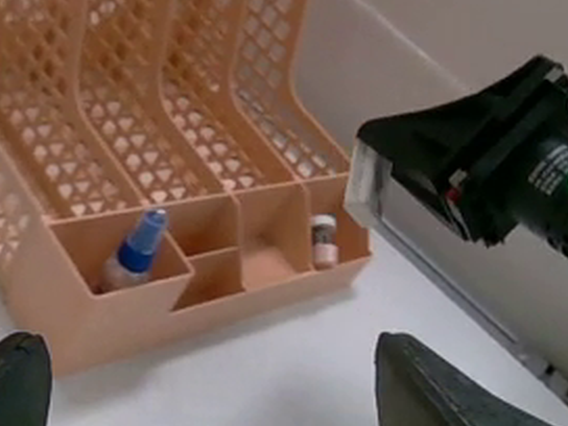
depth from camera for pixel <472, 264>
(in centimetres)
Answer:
about 89.8 centimetres
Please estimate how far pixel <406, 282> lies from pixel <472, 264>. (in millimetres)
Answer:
about 120 millimetres
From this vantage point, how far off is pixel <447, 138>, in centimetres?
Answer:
about 48.9 centimetres
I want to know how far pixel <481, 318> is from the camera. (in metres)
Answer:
about 0.868 metres
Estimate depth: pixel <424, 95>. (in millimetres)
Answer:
about 871 millimetres
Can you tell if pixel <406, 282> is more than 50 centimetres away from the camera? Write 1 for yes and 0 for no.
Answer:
1
